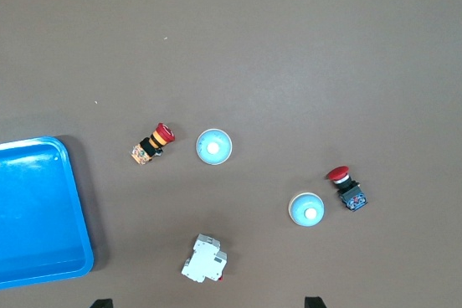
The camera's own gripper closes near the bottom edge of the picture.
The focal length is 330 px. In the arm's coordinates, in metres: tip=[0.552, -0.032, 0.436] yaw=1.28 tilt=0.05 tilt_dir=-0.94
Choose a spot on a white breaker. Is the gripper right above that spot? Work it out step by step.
White breaker: at (207, 262)
Going straight down, the gripper lands at: (229, 181)
Gap right in the picture ≈ -0.041 m
Gap up in the picture ≈ -0.144 m
Picture right, in the arm's axes = (cos(yaw), sin(yaw)) = (cos(1.28), sin(1.28)) = (0.287, 0.958)
Picture up, in the arm's axes = (-sin(yaw), cos(yaw)) = (-0.958, 0.287)
Move = gap right × picture right + gap up × picture up = -0.041 × (0.287, 0.958) + (-0.144) × (-0.958, 0.287) = (0.126, -0.081) m
New position = tip + move = (0.552, -0.032) + (0.126, -0.081) = (0.678, -0.113) m
Length of the move = √(0.126² + (-0.081)²) = 0.150 m
Lined up (within 0.02 m)? 0.150 ≥ 0.02, so no
